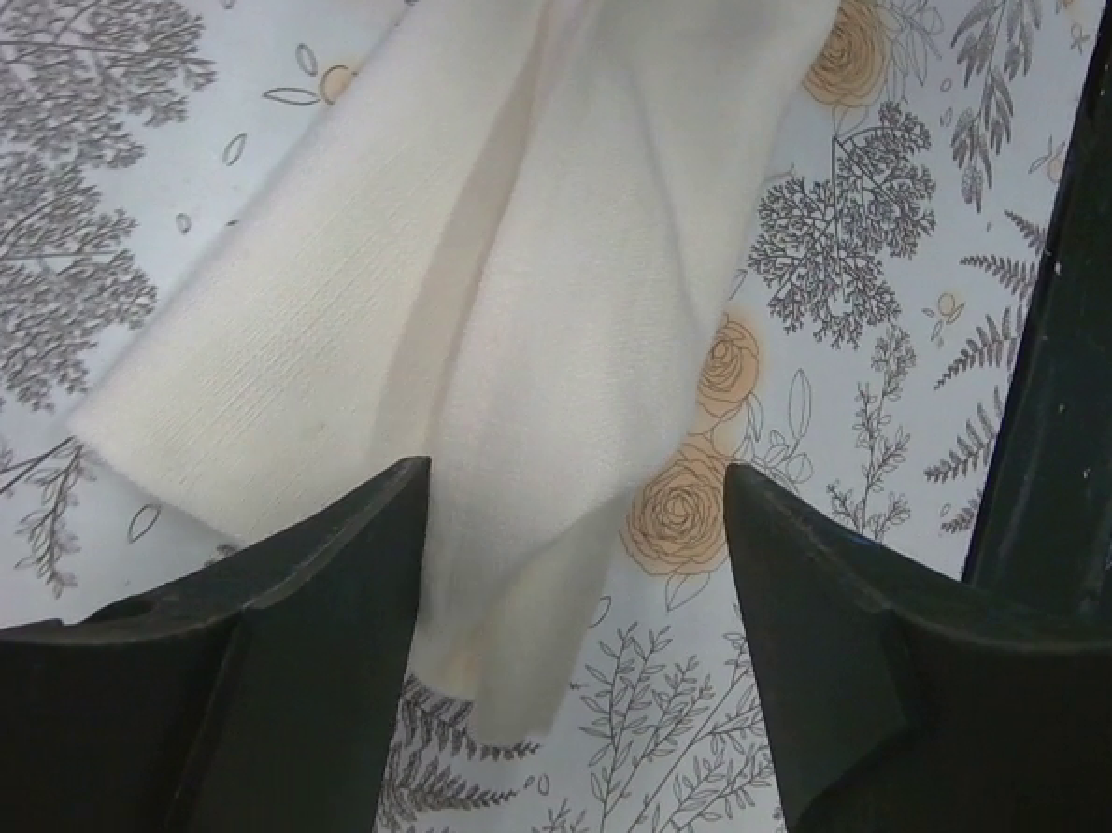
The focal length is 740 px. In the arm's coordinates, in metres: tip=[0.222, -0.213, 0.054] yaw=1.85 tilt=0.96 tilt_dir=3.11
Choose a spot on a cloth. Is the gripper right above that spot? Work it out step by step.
Cloth: pixel (479, 277)
Where the gripper would land: (560, 475)
Error right in the image ≈ -0.014 m
Error up in the image ≈ 0.043 m
Image right, in the arm's axes = (cos(yaw), sin(yaw)) = (cos(1.85), sin(1.85)) = (-0.276, 0.961)
Image up, in the arm's axes = (-sin(yaw), cos(yaw)) = (-0.961, -0.276)
Move = error right * image right + error up * image up = -0.014 * (-0.276, 0.961) + 0.043 * (-0.961, -0.276) = (-0.037, -0.025) m
New position = tip + move = (0.222, -0.213) + (-0.037, -0.025) = (0.185, -0.238) m
Length of the move = sqrt((-0.037)^2 + (-0.025)^2) = 0.045 m
Lined up (within 0.02 m)? 0.045 >= 0.02, so no
